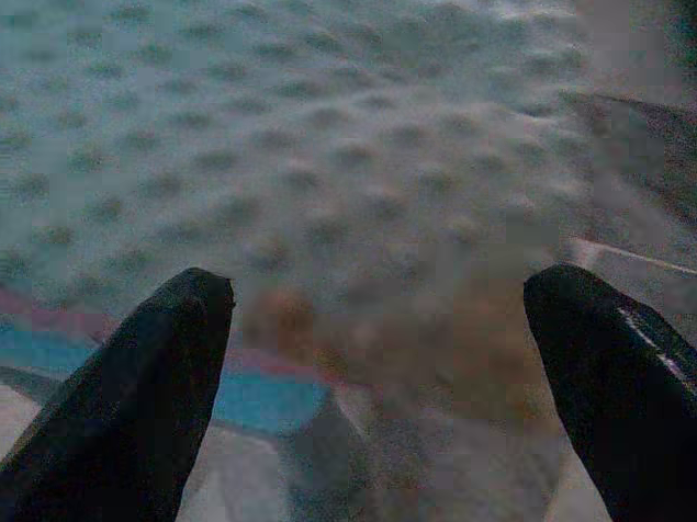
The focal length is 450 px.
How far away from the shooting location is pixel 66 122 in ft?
0.40

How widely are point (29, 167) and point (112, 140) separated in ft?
0.07

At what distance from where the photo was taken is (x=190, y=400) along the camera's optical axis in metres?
0.08

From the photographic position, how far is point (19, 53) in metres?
0.13

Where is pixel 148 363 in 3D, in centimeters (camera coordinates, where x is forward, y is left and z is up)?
(6.4, 2.9, -1.5)

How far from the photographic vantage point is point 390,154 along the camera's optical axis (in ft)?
0.39

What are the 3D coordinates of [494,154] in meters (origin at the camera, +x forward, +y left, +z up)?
(0.121, -0.040, 0.029)

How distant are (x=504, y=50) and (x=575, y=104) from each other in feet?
0.10

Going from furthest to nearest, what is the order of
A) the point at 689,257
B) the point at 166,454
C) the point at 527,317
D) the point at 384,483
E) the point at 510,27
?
the point at 689,257, the point at 384,483, the point at 510,27, the point at 527,317, the point at 166,454

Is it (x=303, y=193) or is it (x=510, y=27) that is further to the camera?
(x=510, y=27)

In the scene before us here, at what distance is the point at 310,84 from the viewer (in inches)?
5.13

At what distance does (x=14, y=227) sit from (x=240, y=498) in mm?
441

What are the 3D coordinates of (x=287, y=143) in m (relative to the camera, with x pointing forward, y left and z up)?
(0.119, 0.017, 0.032)

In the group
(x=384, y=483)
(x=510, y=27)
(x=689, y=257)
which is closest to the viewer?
(x=510, y=27)

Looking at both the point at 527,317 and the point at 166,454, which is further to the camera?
the point at 527,317

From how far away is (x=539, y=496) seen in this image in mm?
463

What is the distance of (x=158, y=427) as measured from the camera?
0.219 ft

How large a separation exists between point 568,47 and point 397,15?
2.29 inches

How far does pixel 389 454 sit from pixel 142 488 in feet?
1.52

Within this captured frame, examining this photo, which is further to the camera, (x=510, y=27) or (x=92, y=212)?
(x=510, y=27)

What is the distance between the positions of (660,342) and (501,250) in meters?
0.05

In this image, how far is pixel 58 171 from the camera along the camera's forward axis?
0.12 m

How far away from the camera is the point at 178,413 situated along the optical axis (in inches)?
2.89
